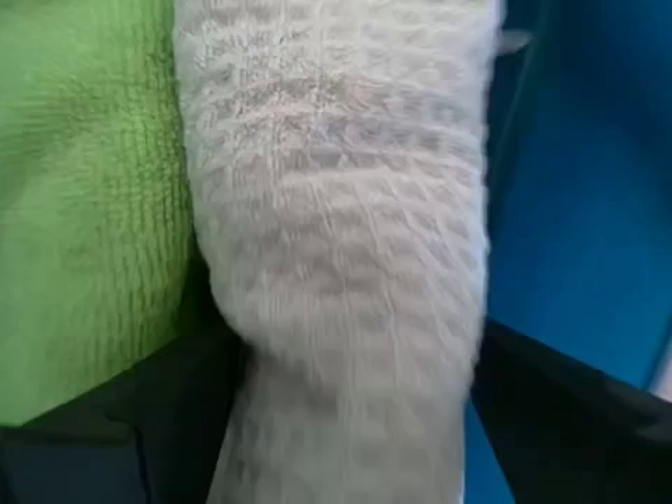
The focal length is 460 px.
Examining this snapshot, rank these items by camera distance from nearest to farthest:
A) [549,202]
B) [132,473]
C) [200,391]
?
[132,473]
[200,391]
[549,202]

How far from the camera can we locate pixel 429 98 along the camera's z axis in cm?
8.0

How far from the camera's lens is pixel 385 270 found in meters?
0.075

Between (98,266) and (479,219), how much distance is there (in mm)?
72

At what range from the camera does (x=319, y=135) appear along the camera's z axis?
0.076 m

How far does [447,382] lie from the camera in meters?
0.077

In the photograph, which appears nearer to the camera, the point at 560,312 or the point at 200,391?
the point at 200,391

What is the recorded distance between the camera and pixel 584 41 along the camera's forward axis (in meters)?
0.118

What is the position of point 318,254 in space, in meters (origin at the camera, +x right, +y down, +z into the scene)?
(-0.003, 0.000, 0.076)

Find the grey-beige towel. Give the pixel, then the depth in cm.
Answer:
(342, 182), 7.6 cm

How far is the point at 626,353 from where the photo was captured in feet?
0.437

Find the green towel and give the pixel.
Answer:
(35, 196)

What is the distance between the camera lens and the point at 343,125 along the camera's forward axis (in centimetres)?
7.6

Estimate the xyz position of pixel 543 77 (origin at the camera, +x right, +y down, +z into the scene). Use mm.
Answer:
(53, -44, 117)

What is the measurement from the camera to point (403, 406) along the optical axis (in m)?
0.075

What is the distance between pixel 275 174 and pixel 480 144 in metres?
0.039

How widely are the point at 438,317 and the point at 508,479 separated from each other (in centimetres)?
3.2
